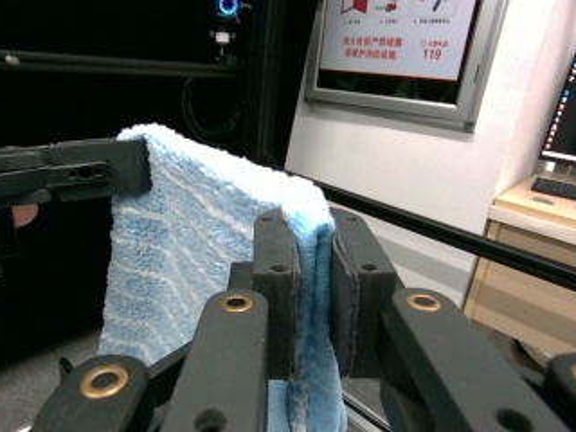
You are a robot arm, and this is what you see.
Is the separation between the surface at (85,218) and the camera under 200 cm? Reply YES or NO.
YES.
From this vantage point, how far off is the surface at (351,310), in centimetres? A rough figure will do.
8 cm.
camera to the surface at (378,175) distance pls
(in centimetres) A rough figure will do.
137 cm.
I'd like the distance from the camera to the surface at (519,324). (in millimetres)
1217 mm.
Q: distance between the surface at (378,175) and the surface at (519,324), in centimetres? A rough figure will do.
63 cm.
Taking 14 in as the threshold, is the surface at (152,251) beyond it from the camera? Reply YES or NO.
NO.
